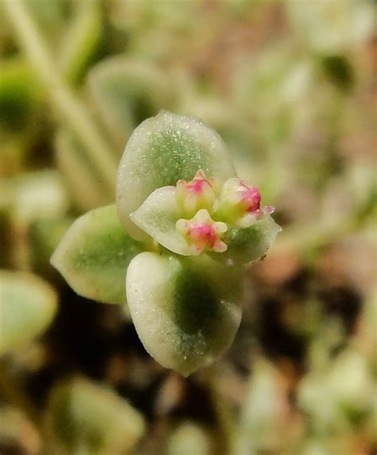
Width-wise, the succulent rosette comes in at 1.8cm.
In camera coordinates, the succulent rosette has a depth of 8.0cm.
